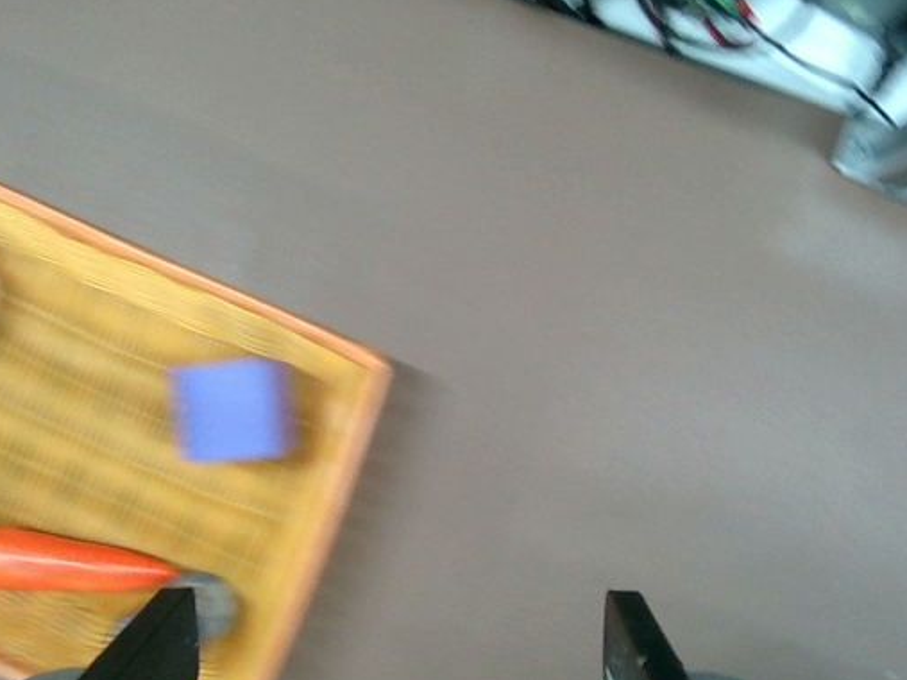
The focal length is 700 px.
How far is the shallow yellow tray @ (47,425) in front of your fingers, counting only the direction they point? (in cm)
About 33.1 centimeters along the axis.
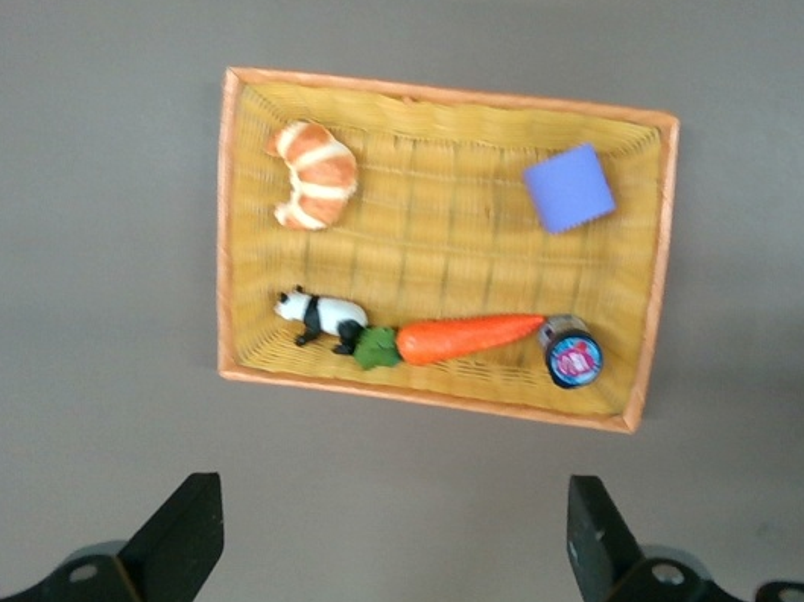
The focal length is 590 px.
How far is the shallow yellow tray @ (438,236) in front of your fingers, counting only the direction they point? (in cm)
About 42.4 centimeters along the axis.
